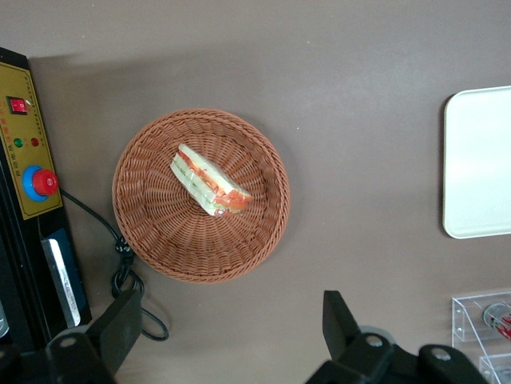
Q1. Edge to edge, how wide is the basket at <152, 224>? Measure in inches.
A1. 11.6 in

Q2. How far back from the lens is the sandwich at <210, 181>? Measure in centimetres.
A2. 45.3 cm

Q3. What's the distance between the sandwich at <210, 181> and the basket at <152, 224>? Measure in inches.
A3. 7.0 in

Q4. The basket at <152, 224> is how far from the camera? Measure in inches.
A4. 22.0 in

